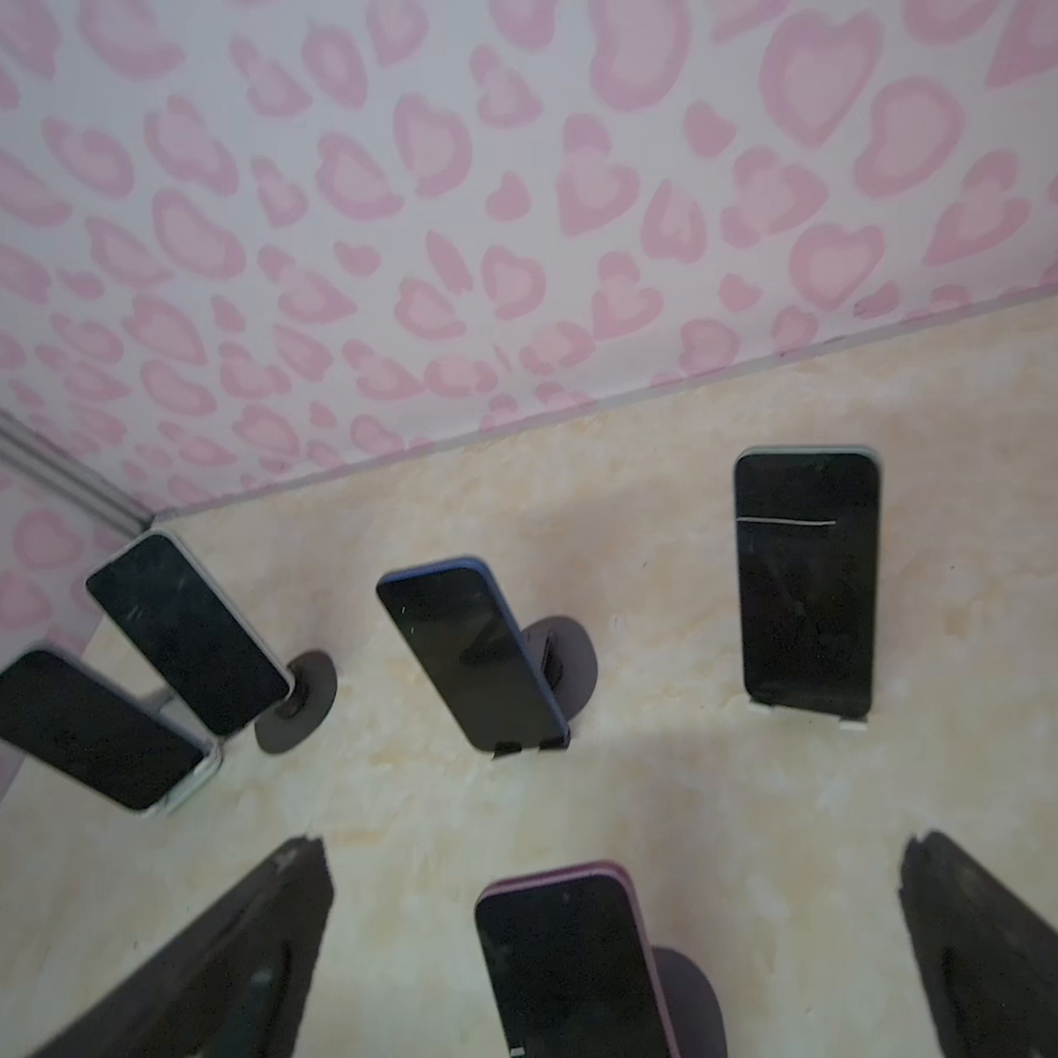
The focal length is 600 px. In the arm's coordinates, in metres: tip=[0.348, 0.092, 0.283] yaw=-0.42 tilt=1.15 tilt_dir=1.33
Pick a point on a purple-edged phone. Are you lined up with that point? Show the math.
Purple-edged phone: at (566, 949)
Going straight down, the gripper lands at: (804, 963)
Error right in the picture ~ -0.085 m
Error up in the picture ~ 0.001 m
Picture right, in the arm's axes = (cos(yaw), sin(yaw)) = (cos(-0.42), sin(-0.42)) = (0.913, -0.408)
Picture up, in the arm's axes = (-sin(yaw), cos(yaw)) = (0.408, 0.913)
Move = error right * picture right + error up * picture up = -0.085 * (0.913, -0.408) + 0.001 * (0.408, 0.913) = (-0.077, 0.036) m
Target = tip + move = (0.348, 0.092) + (-0.077, 0.036) = (0.271, 0.128) m
Distance to move = sqrt((-0.077)**2 + 0.036**2) = 0.085 m
Lined up (within 0.02 m)? 0.085 >= 0.02, so no
